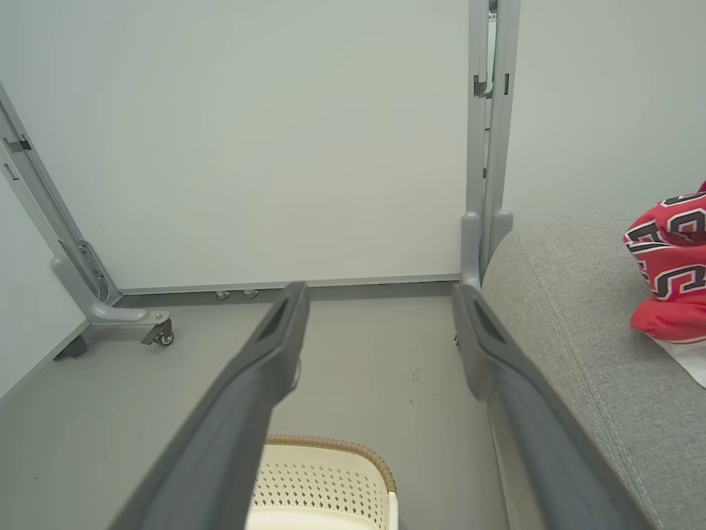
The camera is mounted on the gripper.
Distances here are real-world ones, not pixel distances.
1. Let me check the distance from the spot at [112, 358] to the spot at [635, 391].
103.5 cm
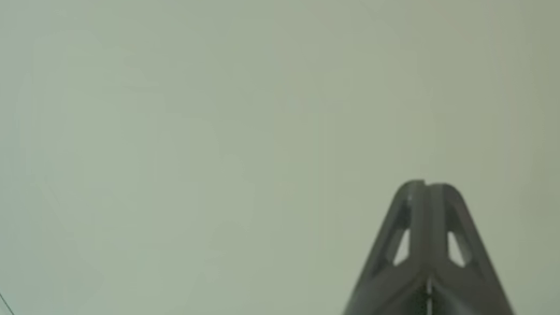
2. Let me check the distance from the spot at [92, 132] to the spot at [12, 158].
14.4 cm
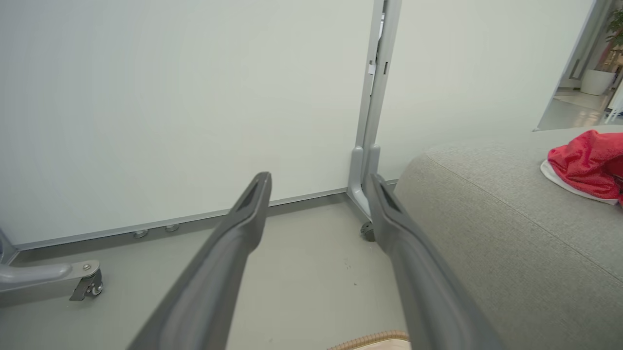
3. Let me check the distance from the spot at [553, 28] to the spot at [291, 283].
130.3 cm
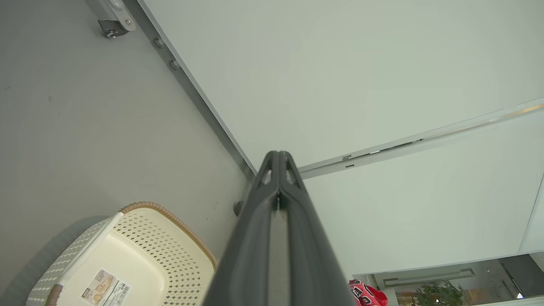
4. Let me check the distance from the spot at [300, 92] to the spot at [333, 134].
21.6 cm
